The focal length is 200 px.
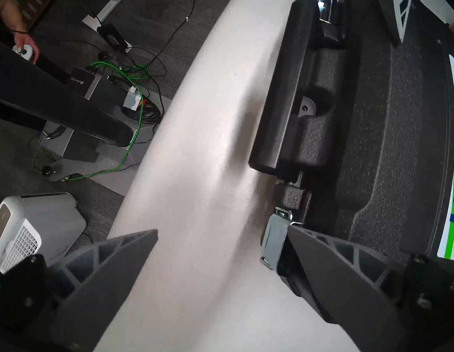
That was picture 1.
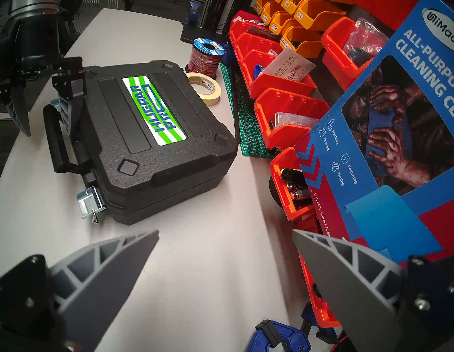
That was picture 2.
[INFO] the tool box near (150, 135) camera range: 273 mm
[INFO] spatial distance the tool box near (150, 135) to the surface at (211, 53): 377 mm
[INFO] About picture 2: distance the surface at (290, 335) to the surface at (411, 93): 338 mm
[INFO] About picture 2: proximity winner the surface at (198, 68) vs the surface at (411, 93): The surface at (411, 93)
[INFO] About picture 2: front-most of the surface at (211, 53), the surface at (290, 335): The surface at (290, 335)
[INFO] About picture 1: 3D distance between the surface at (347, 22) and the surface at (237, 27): 128 mm
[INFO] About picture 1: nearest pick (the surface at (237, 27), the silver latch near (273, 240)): The silver latch near (273, 240)
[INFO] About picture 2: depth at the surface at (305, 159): 263 mm
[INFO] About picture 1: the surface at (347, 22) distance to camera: 123 mm
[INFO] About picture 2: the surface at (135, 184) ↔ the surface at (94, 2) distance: 2231 mm
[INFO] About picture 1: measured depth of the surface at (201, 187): 201 mm
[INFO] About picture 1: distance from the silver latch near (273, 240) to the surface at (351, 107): 91 mm
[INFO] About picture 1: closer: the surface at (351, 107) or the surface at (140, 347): The surface at (351, 107)
